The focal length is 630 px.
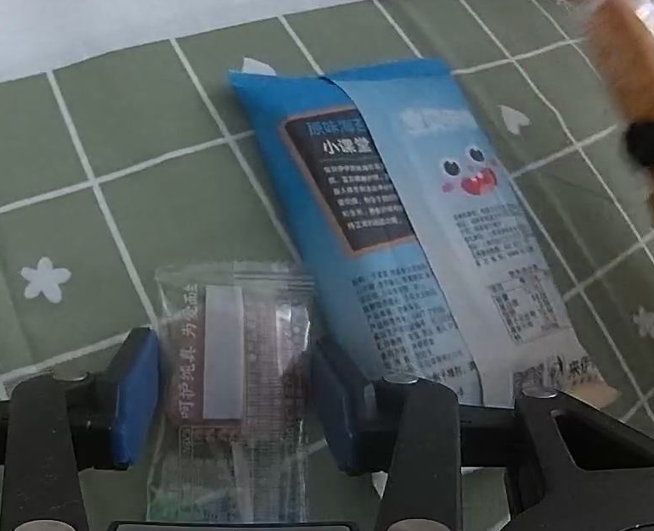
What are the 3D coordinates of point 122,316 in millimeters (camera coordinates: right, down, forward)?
(-56, 15, 168)

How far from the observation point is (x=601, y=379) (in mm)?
197

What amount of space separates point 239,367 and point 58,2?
160 mm

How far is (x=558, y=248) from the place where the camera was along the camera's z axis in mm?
228

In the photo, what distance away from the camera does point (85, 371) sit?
15.9cm

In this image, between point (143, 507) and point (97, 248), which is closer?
point (143, 507)

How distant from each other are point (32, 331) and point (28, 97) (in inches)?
3.23

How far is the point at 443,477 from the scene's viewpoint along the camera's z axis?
0.078 meters

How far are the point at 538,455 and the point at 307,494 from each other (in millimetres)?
82

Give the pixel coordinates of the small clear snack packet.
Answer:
(235, 375)

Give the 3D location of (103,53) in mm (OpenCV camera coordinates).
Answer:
(-78, -74, 204)

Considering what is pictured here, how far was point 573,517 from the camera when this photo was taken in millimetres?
67

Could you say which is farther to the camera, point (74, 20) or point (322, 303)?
point (74, 20)

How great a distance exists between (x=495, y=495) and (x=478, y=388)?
0.111 feet

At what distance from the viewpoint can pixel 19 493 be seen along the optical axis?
6.6 centimetres

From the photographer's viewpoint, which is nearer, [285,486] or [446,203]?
[285,486]

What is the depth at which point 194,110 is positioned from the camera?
0.674 ft

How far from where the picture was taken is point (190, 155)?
0.647 ft
